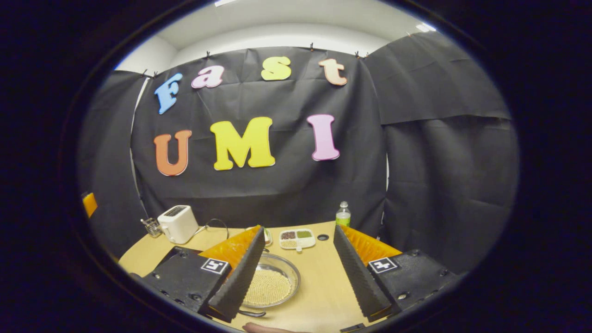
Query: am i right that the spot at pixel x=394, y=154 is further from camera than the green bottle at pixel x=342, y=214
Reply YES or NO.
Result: YES.
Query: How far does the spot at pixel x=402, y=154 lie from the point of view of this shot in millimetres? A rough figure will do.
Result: I'd estimate 782 mm.
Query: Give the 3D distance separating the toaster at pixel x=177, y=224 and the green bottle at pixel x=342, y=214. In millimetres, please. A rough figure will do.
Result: Looks like 758 mm.
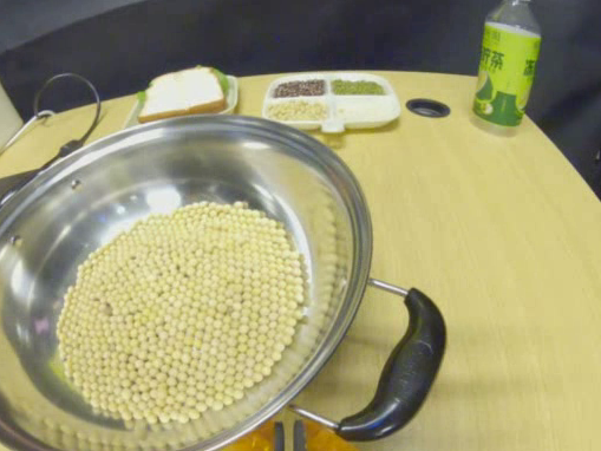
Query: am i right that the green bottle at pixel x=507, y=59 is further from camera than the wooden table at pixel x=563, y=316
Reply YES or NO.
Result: YES.
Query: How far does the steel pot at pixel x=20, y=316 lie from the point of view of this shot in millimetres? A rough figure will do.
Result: I'd estimate 228 mm.
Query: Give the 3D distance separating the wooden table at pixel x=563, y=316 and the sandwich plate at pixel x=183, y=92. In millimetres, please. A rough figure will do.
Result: Looks like 510 mm.
